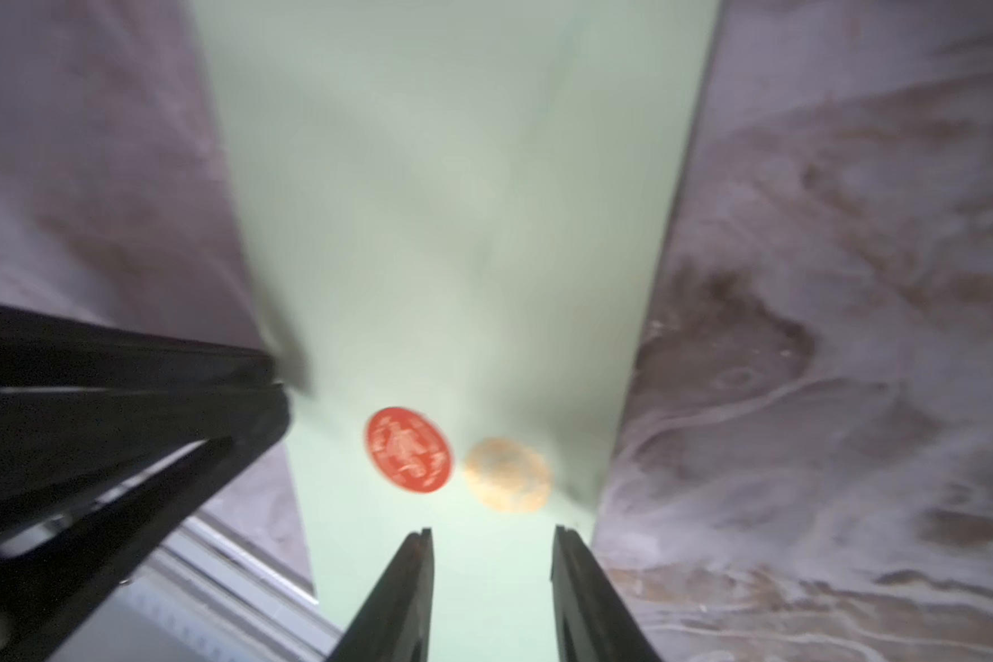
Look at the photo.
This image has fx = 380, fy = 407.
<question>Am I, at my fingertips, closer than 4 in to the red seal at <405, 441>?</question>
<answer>yes</answer>
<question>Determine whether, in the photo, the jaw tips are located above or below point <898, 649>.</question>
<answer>above</answer>
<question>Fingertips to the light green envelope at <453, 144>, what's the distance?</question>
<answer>9.1 cm</answer>
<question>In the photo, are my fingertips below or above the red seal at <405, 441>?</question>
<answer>below</answer>
